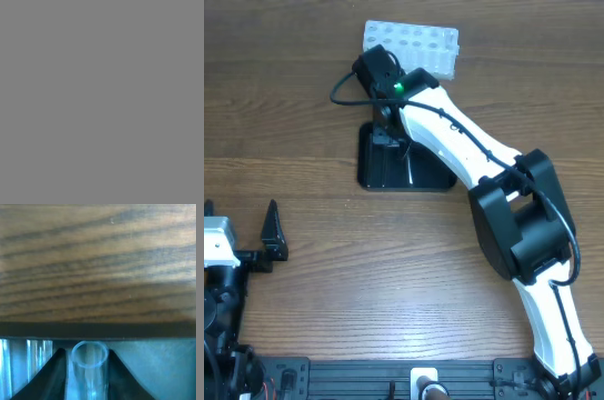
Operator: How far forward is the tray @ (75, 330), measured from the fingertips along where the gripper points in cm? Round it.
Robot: 1 cm
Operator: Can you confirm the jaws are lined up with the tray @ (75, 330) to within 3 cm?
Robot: yes
